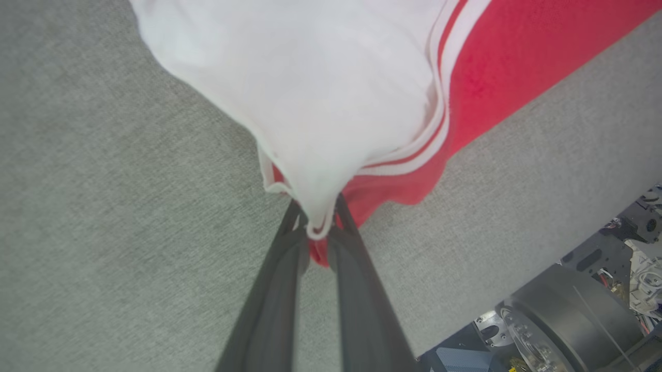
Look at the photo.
**What's the distance to the surface at 299,169 from the camera position?**
11.0 centimetres

**What's the 3D distance the surface at 187,164 to the surface at 558,237?**
23.1 centimetres

**what depth is the surface at 558,237 at**
16.6 centimetres

**Checking: how far is the surface at 134,301 from my camera right now?**
12.8 centimetres

**farther from camera: the surface at 187,164 or the surface at 321,277?**
the surface at 321,277

**Can you tell how far the surface at 80,229 is from the camera?**
11.8 centimetres

**Where along the depth axis is the surface at 597,144, counting from the camera?**
14.9 centimetres

